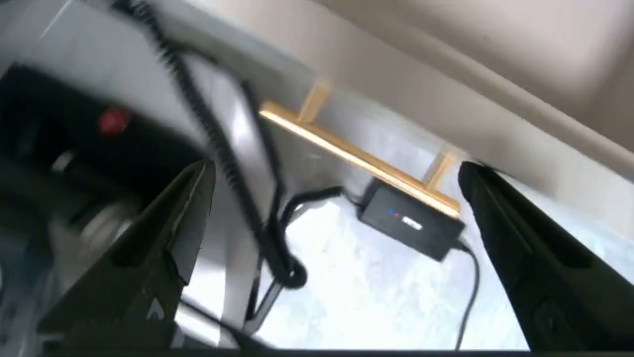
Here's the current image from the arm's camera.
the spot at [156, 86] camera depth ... 41.6 cm
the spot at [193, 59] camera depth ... 39.8 cm
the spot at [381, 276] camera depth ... 78.8 cm
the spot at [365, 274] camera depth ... 78.7 cm
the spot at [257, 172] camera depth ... 44.5 cm
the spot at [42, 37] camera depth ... 40.4 cm
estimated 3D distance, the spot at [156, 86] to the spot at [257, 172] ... 16.9 cm
